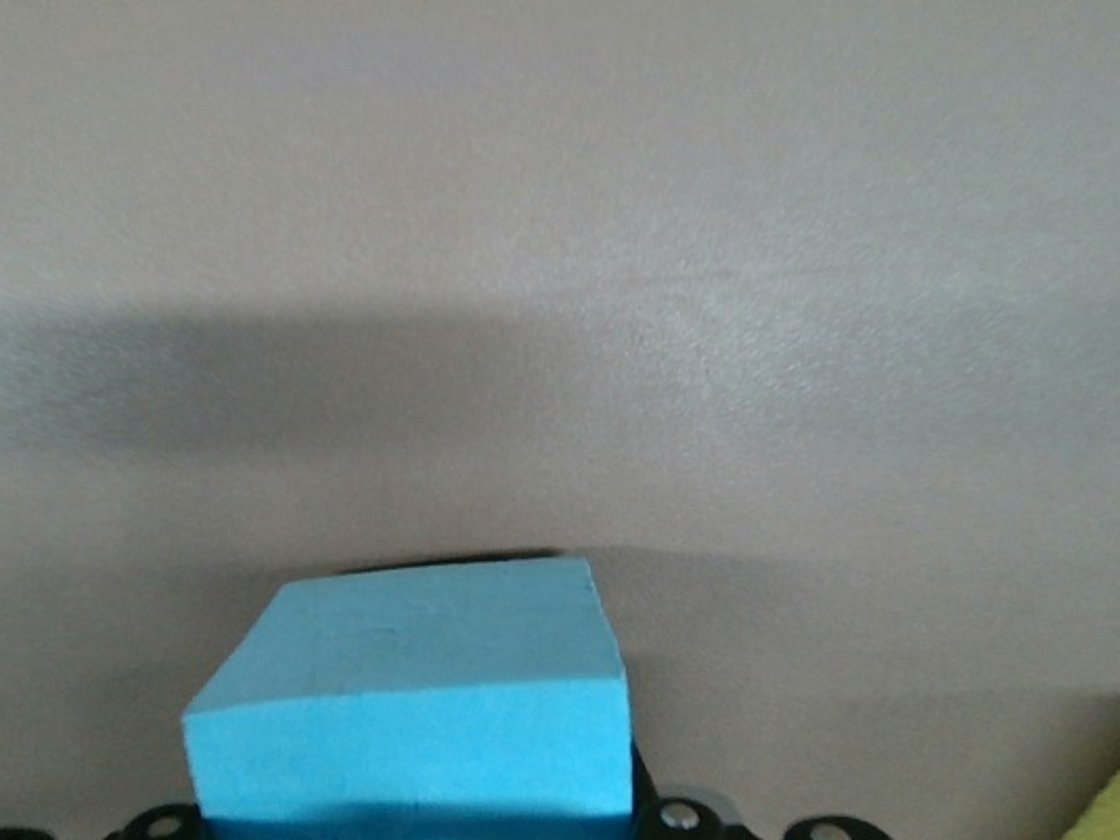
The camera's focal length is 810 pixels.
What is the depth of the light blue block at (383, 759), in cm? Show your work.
True size ~ 6.1 cm
Opposite edges: (191, 772), (628, 743)
Size in the image = sqrt((628 - 191)**2 + (772 - 743)**2) = 438 px
Depth = focal length * true size / size in the image = 810 * 6.1 / 438 = 11.3 cm
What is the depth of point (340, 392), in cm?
17.3
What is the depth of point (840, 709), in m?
0.180
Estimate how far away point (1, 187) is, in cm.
16.9
